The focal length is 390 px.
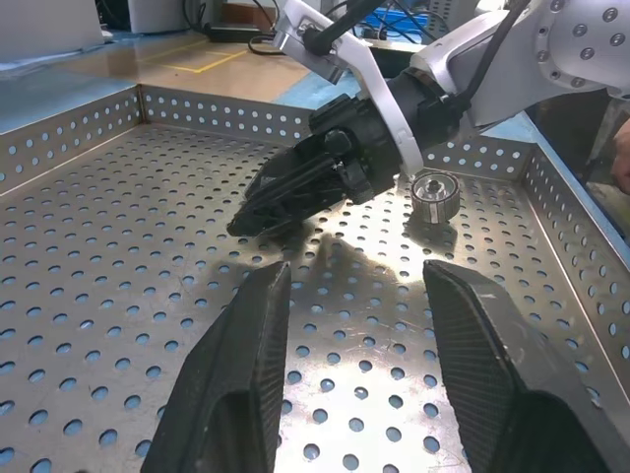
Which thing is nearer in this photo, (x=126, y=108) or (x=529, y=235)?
(x=529, y=235)

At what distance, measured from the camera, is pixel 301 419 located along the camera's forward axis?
0.507 feet

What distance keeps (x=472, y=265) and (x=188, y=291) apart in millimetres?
174

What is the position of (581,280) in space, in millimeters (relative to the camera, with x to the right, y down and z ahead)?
(162, 26, 232)

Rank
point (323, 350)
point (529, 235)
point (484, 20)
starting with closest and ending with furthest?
point (323, 350), point (484, 20), point (529, 235)

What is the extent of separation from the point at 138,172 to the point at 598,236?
1.111ft

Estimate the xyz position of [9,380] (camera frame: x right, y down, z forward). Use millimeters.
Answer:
(-129, 60, 159)

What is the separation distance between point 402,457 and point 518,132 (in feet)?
1.47

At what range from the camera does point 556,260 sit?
10.29 inches

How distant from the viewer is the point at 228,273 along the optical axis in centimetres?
22.7

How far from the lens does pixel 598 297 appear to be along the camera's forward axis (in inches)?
8.42

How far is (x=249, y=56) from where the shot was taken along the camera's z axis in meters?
0.76

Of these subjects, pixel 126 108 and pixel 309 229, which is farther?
pixel 126 108

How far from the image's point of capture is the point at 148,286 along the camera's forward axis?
0.21m

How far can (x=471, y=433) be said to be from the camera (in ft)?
0.25

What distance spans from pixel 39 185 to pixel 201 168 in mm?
123

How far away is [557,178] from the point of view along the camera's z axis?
11.76 inches

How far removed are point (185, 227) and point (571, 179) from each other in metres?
0.34

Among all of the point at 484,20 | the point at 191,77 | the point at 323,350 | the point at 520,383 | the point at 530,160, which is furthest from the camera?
the point at 191,77

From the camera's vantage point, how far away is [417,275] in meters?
0.24

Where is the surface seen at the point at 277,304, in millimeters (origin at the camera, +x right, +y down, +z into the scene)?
(-9, 15, 87)

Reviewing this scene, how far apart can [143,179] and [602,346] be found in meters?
0.33

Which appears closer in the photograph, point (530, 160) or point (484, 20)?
point (484, 20)
